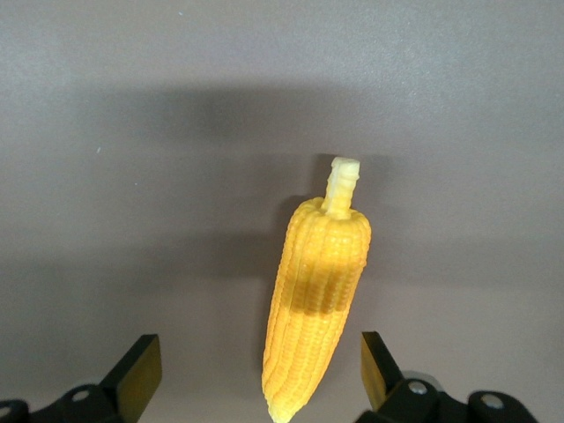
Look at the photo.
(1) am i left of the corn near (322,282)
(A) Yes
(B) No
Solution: (A) Yes
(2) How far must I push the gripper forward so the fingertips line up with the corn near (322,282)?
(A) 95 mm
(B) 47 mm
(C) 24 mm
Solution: (C) 24 mm
